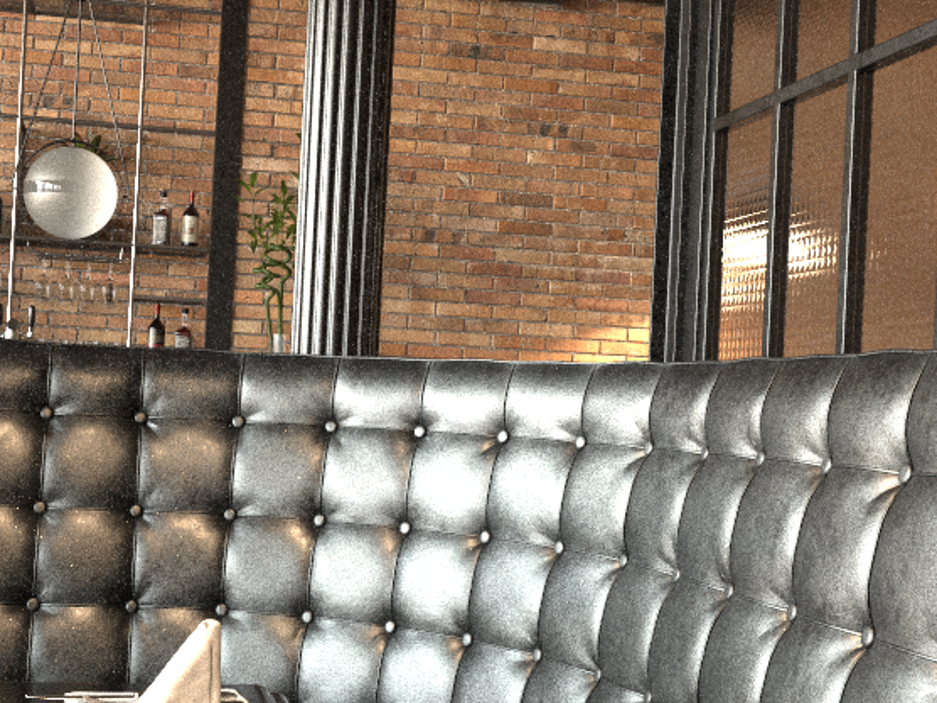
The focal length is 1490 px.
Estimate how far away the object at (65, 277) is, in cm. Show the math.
Edges: (65, 259), (68, 302)
Real span: about 20.7 cm
Apparent span = sqrt((68 - 65)^2 + (302 - 259)^2) = 43 px
Depth = focal length * real span / apparent span = 1490 * 20.7 / 43 = 717.3 cm
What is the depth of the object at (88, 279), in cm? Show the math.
Edges: (88, 261), (89, 302)
Real span: about 19.4 cm
Apparent span = sqrt((89 - 88)^2 + (302 - 261)^2) = 41 px
Depth = focal length * real span / apparent span = 1490 * 19.4 / 41 = 705.0 cm
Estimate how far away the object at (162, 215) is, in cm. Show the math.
Edges: (162, 190), (161, 246)
Real span: about 27.5 cm
Apparent span = sqrt((162 - 161)^2 + (246 - 190)^2) = 56 px
Depth = focal length * real span / apparent span = 1490 * 27.5 / 56 = 731.7 cm
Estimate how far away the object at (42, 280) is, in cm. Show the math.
Edges: (42, 253), (42, 300)
Real span: about 22.6 cm
Apparent span = 300 - 253 = 47 px
Depth = focal length * real span / apparent span = 1490 * 22.6 / 47 = 716.5 cm
